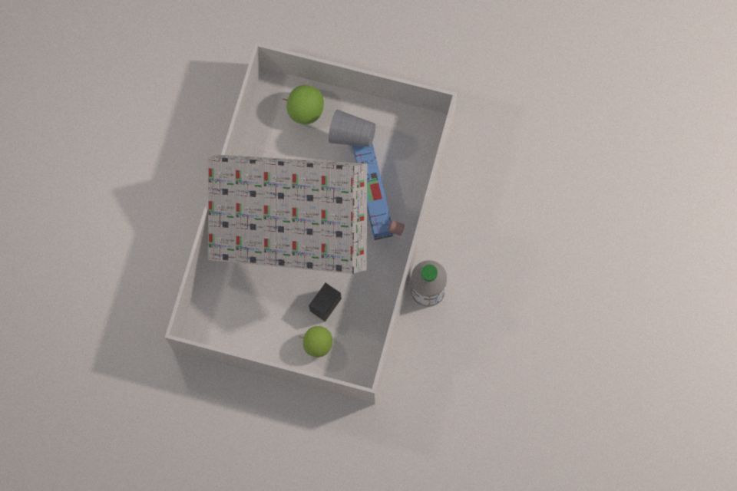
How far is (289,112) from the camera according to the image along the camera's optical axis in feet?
11.081

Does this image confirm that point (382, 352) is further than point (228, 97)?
No

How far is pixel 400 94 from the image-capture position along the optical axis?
338.8 cm

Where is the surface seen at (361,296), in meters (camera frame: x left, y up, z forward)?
(0.013, -0.098, 3.332)

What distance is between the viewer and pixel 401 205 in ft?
11.081

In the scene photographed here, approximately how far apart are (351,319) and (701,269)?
678 millimetres

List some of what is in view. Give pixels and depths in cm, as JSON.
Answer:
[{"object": "cylinder", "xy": [396, 228], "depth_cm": 329.5}]

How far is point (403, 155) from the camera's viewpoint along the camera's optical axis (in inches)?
133.99

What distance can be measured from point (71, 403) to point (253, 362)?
1.225 feet

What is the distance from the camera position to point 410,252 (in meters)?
3.232

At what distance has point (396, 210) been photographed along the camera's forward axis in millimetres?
3375

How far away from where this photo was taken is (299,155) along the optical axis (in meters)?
3.407

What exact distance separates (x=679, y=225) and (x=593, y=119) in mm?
269

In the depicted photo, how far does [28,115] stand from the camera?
3440 mm

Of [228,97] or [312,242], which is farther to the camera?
[228,97]

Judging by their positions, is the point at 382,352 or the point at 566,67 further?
the point at 566,67

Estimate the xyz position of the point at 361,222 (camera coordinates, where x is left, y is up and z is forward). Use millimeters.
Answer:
(13, 41, 3130)

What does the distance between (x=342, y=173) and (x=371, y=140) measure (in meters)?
0.256
